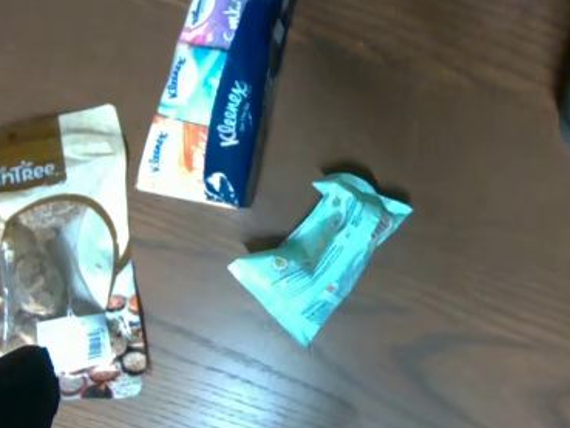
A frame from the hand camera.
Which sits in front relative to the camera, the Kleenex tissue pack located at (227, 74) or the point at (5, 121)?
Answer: the Kleenex tissue pack located at (227, 74)
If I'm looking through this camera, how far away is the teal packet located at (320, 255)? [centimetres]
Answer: Roughly 35 centimetres from the viewpoint.
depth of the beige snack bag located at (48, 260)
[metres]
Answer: Estimated at 0.38 metres.
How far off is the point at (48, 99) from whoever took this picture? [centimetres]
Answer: About 41 centimetres from the camera.
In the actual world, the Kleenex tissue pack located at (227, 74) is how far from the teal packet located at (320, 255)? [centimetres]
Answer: It's about 14 centimetres.
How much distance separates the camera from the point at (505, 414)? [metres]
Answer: 0.38 metres or so.
